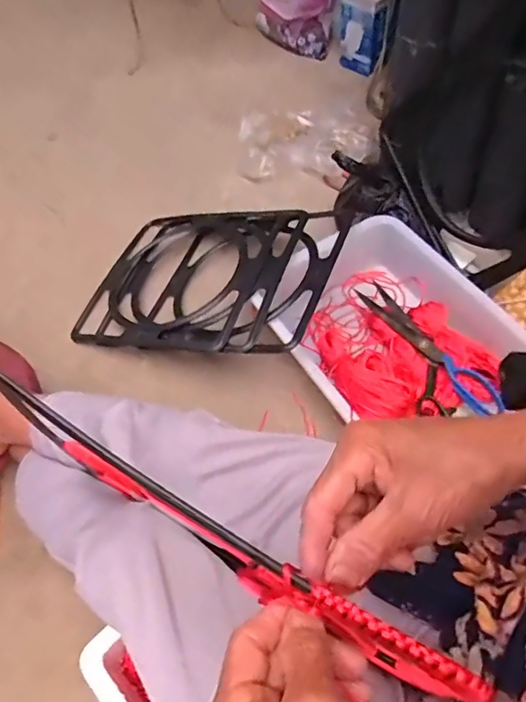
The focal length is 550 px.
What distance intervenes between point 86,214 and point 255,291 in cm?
60.2

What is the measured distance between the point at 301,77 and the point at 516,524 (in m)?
1.472

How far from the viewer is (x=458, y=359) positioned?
86.6cm

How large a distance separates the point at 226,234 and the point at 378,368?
0.390m

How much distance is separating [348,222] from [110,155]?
60.3 cm

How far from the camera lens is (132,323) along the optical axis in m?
0.938

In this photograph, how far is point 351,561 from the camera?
0.284 meters

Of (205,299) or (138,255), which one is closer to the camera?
(205,299)

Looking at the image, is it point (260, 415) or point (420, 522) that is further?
point (260, 415)

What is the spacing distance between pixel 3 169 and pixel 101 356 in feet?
2.108

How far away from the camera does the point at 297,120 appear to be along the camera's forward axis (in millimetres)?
1286

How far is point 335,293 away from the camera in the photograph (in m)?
1.007

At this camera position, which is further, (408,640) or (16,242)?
(16,242)

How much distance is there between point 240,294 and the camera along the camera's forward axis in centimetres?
89.9

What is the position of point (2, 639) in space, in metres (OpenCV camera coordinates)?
(-0.346, 0.381, 0.710)

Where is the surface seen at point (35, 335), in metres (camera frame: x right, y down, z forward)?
(-0.418, -0.029, 0.982)

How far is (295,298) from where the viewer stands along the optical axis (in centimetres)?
86.7

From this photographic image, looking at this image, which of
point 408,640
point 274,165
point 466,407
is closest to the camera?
point 408,640

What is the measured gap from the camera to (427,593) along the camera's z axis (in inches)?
14.81

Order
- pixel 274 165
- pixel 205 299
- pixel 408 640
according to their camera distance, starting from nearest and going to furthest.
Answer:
pixel 408 640
pixel 205 299
pixel 274 165

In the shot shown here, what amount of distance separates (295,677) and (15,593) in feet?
2.102

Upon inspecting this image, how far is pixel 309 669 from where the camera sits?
246 mm

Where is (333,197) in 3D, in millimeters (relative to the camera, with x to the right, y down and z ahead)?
(147, -327, 1172)
